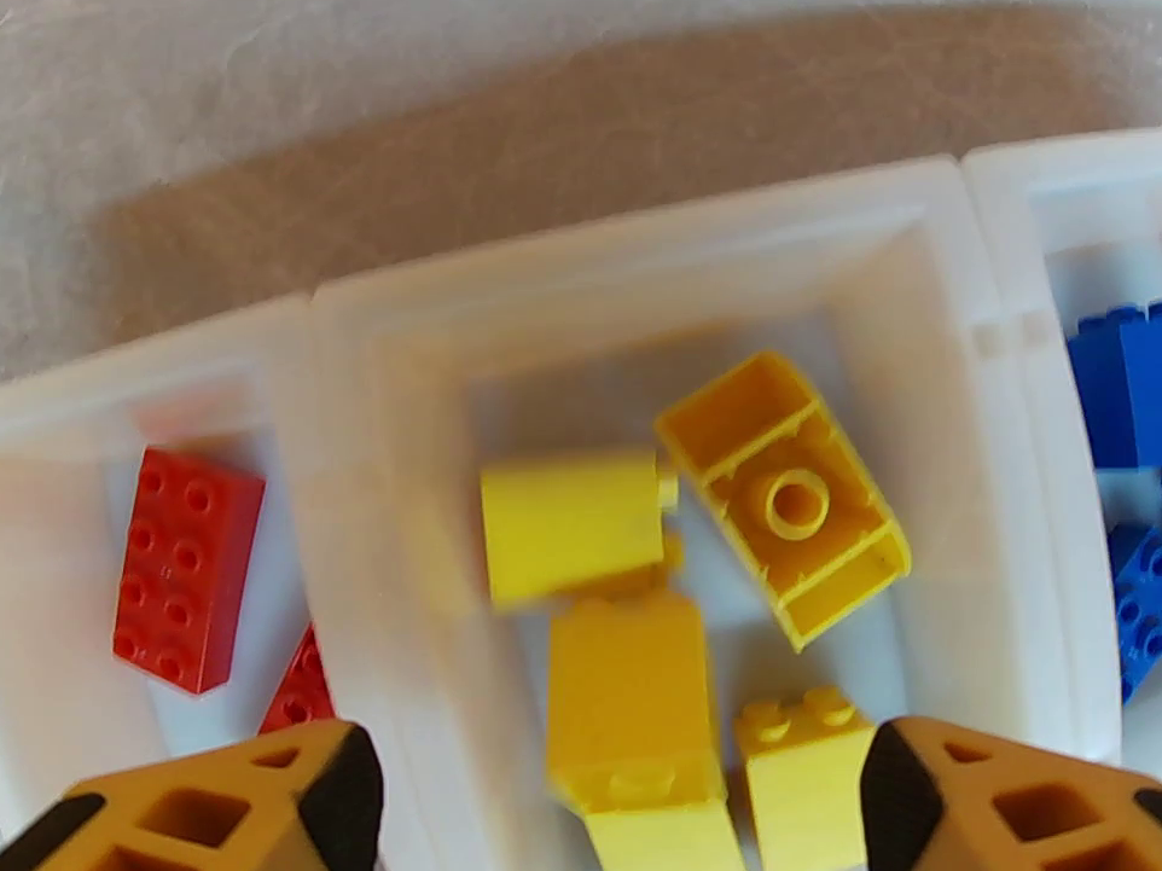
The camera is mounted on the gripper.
For a two-finger grasp, how wide is the yellow lego at pixel (756, 442)? -> 3.2 cm.
would the yellow brick at pixel (580, 520) be more than 6 cm across -> No.
The red lego at pixel (193, 511) — depth? -> 18.8 cm.
